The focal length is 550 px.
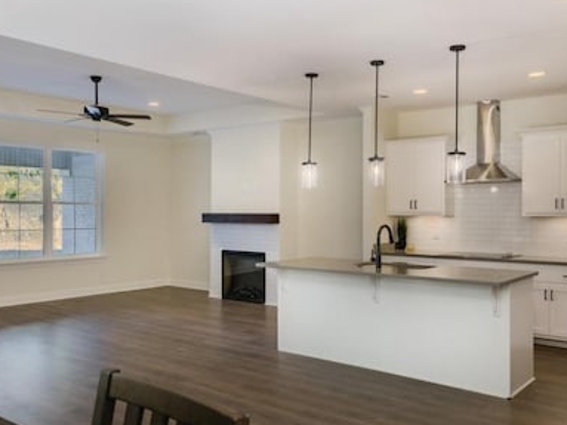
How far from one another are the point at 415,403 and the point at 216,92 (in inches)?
192

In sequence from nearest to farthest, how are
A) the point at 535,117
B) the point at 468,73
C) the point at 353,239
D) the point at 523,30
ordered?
the point at 523,30 < the point at 468,73 < the point at 535,117 < the point at 353,239

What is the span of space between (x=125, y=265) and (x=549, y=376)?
7.10 m

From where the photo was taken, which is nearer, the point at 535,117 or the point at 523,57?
the point at 523,57

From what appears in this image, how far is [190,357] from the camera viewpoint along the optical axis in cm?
523

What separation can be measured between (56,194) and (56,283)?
141cm

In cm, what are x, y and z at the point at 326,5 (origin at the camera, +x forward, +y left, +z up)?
(360, -28, 135)

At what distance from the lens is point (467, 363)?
14.2 feet

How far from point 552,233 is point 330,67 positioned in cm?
328

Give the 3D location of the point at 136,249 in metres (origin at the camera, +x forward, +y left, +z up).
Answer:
(9.81, 2.62, -0.67)

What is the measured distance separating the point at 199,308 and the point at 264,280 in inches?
45.8

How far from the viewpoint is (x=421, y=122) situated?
289 inches

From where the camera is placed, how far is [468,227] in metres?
6.89

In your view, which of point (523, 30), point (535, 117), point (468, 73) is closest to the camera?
point (523, 30)

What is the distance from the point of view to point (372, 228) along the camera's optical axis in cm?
708

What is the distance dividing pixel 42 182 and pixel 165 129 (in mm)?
2182

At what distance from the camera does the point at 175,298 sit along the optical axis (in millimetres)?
8747

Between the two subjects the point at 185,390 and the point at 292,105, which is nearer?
the point at 185,390

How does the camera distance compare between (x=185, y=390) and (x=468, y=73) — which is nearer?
(x=185, y=390)

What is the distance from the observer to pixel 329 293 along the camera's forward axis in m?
5.19

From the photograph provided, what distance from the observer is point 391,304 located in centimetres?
476

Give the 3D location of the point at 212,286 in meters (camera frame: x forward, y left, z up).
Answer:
(9.02, 1.17, -1.22)

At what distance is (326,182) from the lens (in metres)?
8.29
